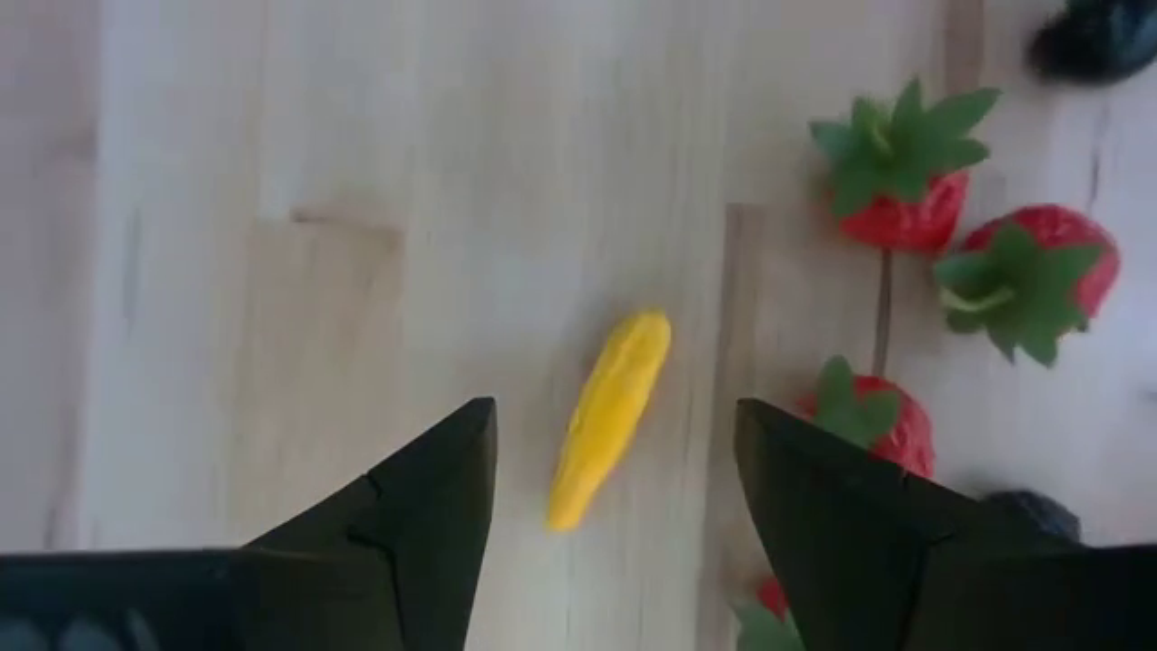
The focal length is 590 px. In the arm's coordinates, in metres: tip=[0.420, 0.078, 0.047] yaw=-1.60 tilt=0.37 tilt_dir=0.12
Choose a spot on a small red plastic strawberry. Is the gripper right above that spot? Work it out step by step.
Small red plastic strawberry: pixel (1025, 279)
Going straight down, the gripper lands at: (625, 398)
Error right in the picture ≈ 0.093 m
Error up in the picture ≈ 0.030 m
Picture right, in the arm's axes = (cos(yaw), sin(yaw)) = (cos(-1.60), sin(-1.60)) = (-0.029, -1.000)
Picture up, in the arm's axes = (-sin(yaw), cos(yaw)) = (1.000, -0.029)
Move = error right * picture right + error up * picture up = 0.093 * (-0.029, -1.000) + 0.030 * (1.000, -0.029) = (0.027, -0.094) m
Target = tip + move = (0.420, 0.078) + (0.027, -0.094) = (0.447, -0.016) m
Length of the move = sqrt(0.027^2 + (-0.094)^2) = 0.098 m
Lined up (within 0.02 m)? 0.098 >= 0.02, so no
